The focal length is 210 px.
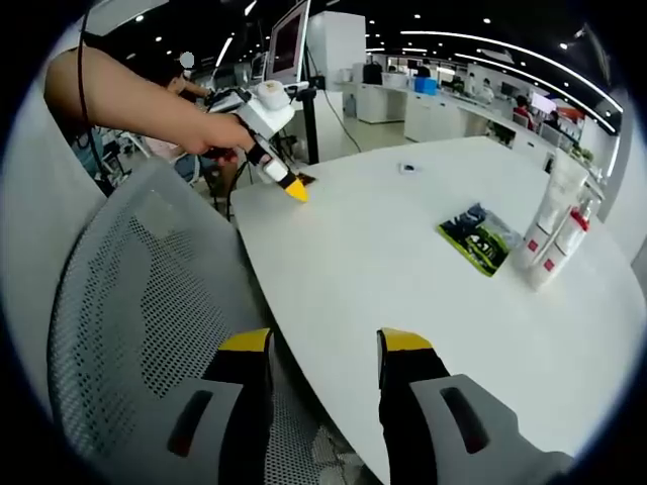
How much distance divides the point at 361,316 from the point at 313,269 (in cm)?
8.4

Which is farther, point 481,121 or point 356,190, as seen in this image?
point 481,121

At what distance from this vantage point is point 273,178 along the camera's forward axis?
311 millimetres

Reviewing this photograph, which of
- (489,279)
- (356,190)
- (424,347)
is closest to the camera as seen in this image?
(424,347)

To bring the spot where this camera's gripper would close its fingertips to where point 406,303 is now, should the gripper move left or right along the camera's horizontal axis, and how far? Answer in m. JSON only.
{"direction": "right", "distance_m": 0.080}

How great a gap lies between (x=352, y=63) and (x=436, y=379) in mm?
5018

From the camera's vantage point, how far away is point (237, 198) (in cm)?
38.9

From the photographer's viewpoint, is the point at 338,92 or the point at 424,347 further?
the point at 338,92

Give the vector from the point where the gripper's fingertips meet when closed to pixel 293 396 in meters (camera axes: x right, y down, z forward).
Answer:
(-0.041, 0.095, 0.033)

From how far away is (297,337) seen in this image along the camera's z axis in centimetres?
19.9

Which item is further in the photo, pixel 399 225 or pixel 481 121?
pixel 481 121

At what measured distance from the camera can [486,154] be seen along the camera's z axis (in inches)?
22.33

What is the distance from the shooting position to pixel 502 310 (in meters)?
0.190

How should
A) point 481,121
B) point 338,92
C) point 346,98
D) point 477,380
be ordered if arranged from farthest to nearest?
point 346,98, point 481,121, point 338,92, point 477,380

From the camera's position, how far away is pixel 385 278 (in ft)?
0.806

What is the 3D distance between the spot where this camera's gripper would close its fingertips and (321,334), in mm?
85

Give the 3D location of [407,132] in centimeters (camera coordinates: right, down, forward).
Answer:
(123.1, -157.2, 274.0)

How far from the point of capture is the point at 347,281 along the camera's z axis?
9.71 inches

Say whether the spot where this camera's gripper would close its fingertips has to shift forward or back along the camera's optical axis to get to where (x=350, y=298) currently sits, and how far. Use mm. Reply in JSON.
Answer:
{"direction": "forward", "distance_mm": 102}

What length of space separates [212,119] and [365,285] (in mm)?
280

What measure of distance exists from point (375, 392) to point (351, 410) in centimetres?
2.8

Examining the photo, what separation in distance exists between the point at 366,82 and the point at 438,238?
384.0 centimetres

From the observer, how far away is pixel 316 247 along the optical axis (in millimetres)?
288

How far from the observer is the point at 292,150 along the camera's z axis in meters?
2.053

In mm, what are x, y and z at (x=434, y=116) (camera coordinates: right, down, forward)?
(1423, -1590, 2199)

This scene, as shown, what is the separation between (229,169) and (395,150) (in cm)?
128.3

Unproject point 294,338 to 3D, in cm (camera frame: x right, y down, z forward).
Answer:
(-3.1, 10.2, 19.8)
